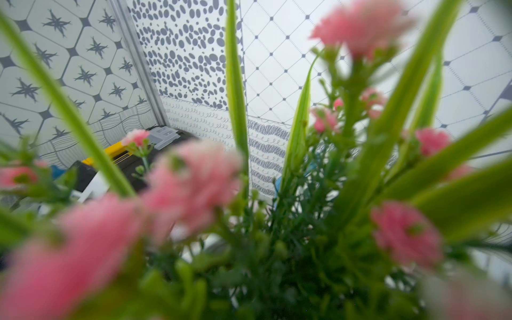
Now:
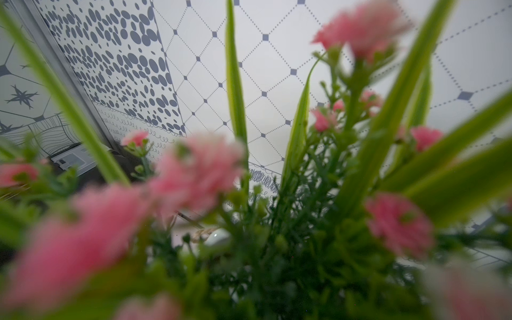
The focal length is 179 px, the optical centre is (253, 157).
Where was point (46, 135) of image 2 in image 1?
[128, 121]
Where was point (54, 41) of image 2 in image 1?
[140, 48]
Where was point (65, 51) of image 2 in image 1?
[147, 56]
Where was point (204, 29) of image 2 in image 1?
[280, 34]
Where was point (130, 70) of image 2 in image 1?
[208, 66]
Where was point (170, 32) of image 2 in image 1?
[252, 37]
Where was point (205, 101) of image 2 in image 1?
[271, 84]
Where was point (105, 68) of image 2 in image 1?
[183, 66]
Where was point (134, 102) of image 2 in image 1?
[204, 91]
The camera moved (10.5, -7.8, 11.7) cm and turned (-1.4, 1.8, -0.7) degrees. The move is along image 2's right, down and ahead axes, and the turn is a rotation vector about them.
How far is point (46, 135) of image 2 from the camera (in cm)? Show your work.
In image 1: (128, 121)
Lens distortion: small
Corrected for the turn = (128, 121) rotated by (1.4, -1.8, 0.7) degrees = (119, 114)
Parallax in x = 119 - 46 = 73 px
Pixels from centre = 119 - 253 = -134 px
Depth = (focal length × move right - pixels from centre × move ahead) / parallax = (179 × 10.5 - (-134) × 11.7) / 73 = (1879.5 - (-1567.8)) / 73 = 3447.3 / 73 = 47.2 cm
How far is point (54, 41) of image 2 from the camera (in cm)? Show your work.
In image 1: (140, 48)
Lens distortion: small, but non-square pixels can throw off triangulation
Depth by eye ≈ 41.9 cm
